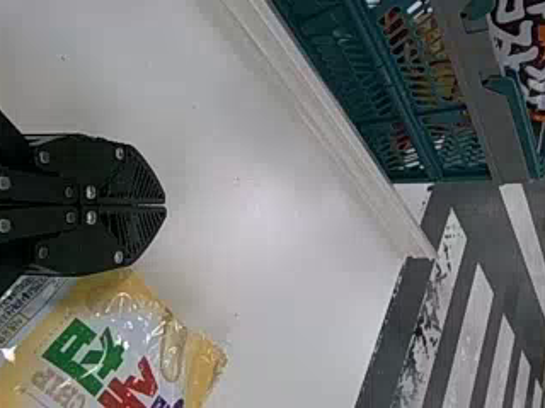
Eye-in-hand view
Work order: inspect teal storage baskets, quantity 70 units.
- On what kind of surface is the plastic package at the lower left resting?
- A smooth white surface
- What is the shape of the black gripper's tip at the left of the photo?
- The tip tapers to a blunt, angular end.
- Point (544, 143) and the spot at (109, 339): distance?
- The estimated distance from the spot at (109, 339) to point (544, 143) is 15.9 inches.
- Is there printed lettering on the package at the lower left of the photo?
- Yes, there is.
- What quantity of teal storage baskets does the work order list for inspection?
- 70 units
